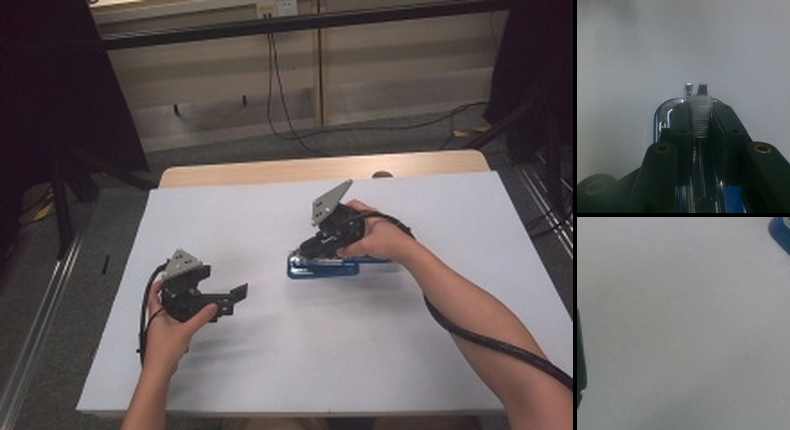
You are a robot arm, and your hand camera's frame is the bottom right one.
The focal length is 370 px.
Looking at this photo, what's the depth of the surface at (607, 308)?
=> approx. 17.7 centimeters
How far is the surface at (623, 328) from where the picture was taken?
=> approx. 17.2 centimeters
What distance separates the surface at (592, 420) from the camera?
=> approx. 14.6 centimeters
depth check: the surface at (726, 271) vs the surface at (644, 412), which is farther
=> the surface at (726, 271)
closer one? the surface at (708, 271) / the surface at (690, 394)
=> the surface at (690, 394)
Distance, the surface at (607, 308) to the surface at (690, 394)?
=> approx. 5.8 centimeters
